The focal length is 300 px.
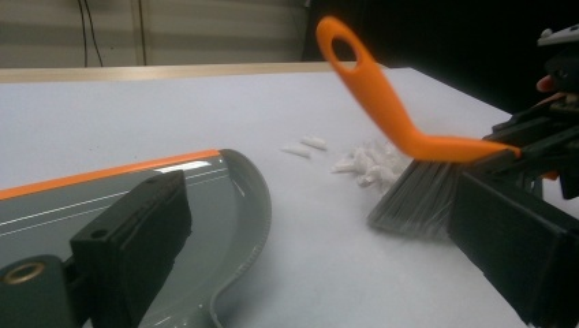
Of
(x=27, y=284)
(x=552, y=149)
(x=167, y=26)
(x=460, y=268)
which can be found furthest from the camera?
(x=167, y=26)

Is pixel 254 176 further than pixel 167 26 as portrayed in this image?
No

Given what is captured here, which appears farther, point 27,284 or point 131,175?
point 131,175

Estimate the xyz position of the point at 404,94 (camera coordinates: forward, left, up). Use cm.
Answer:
(51.7, -20.1, 12.1)

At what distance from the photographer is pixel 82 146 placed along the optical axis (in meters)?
0.246

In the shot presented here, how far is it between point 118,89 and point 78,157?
5.19 inches

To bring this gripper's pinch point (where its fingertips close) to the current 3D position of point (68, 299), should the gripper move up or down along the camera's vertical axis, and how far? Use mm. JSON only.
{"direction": "down", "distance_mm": 17}

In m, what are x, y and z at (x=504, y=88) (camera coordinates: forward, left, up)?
(0.828, -0.605, 0.215)

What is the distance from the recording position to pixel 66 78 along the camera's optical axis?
1.216 ft

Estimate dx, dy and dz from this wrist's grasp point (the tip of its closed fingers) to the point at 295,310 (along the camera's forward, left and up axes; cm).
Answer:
(5.6, 0.6, -7.7)

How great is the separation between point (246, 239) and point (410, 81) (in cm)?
52.9

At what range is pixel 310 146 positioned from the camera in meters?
0.316

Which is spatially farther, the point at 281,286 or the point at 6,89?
the point at 6,89

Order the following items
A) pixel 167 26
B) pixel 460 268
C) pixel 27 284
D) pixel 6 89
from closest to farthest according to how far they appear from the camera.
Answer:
pixel 27 284
pixel 460 268
pixel 6 89
pixel 167 26

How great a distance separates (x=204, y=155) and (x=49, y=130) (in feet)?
0.443

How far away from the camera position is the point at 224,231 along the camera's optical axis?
0.668 ft

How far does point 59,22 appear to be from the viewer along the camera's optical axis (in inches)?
42.35

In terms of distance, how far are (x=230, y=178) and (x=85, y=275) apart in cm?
18.6

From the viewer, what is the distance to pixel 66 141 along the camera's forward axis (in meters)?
0.248

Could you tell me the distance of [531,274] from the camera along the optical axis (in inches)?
2.44

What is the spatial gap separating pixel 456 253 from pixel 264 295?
15.5cm

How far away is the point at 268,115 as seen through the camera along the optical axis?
355 millimetres

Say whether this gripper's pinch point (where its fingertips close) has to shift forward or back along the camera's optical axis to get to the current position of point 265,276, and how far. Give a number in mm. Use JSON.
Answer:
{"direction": "forward", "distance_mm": 70}

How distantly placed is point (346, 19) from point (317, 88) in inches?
44.18

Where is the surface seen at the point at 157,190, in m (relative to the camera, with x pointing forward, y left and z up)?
(0.080, 0.036, -0.007)

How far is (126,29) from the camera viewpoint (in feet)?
4.057

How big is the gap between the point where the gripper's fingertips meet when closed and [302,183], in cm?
15.0
